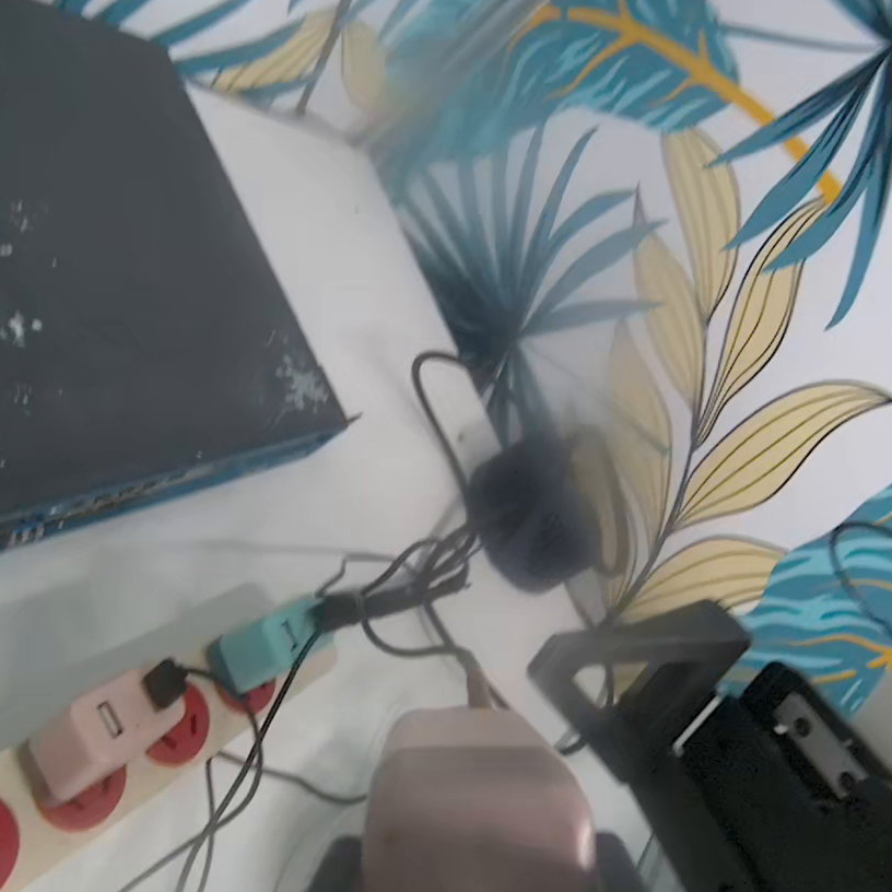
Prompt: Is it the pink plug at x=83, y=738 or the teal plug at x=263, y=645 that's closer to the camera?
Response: pink plug

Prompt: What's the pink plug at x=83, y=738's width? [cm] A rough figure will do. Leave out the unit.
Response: 3

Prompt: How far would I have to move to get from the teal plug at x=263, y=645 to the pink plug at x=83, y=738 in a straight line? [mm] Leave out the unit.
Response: 88

